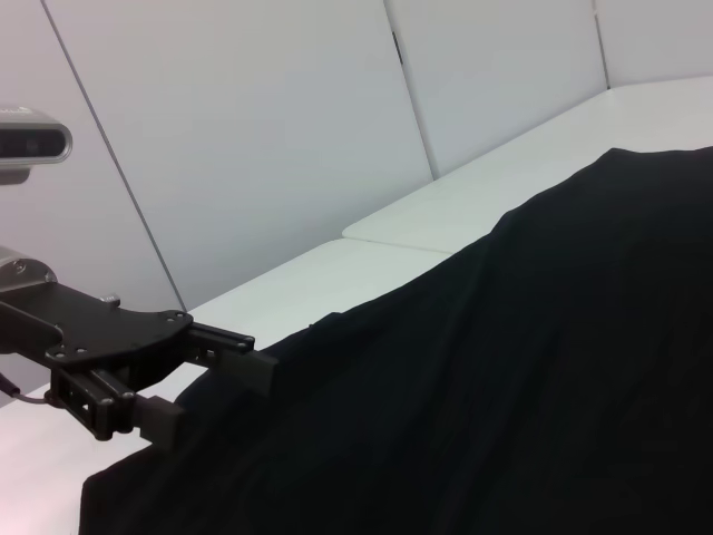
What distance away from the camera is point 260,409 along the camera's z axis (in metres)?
0.492

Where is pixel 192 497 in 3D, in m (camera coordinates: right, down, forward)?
(-0.106, 0.142, 0.422)

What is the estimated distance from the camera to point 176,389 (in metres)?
0.585

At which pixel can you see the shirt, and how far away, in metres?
(501, 390), 0.419 metres

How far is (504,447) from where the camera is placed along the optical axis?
368 millimetres

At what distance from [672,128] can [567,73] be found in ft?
1.025

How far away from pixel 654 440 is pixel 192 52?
2.164 ft

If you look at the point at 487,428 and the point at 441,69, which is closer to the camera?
the point at 487,428

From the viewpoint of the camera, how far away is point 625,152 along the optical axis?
0.795 metres

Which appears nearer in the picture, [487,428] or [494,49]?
[487,428]

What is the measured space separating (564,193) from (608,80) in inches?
20.57

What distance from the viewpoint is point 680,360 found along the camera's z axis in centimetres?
39.0

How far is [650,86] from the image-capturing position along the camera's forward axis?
1.075 m

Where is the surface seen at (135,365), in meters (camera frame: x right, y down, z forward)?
(-0.116, 0.049, 0.344)

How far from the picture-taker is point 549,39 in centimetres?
107.4

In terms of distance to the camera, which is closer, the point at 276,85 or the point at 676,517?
the point at 676,517

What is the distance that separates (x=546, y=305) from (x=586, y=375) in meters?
0.106

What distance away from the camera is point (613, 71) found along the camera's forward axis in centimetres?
113.9
